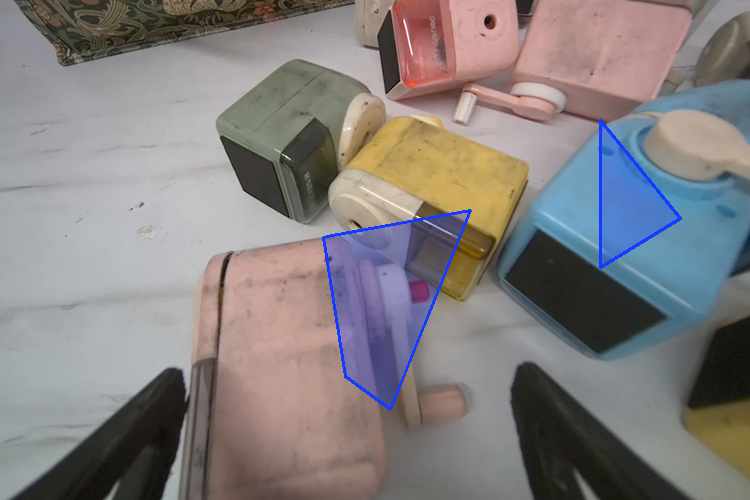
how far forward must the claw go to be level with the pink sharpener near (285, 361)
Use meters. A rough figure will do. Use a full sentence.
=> In the pointing direction, the distance still to close between the jaws and the pink sharpener near (285, 361) is 0.01 meters.
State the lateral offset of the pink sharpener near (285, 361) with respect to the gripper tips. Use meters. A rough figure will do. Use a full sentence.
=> The left/right displacement of the pink sharpener near (285, 361) relative to the tool tip is 0.02 meters left.
